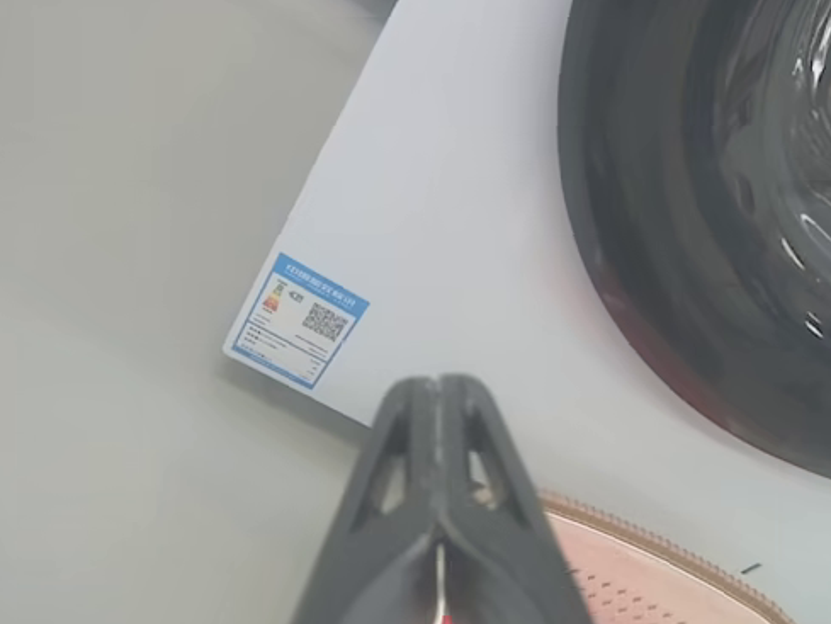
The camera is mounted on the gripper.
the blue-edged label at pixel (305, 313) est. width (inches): 2.7
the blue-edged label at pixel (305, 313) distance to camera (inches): 23.3
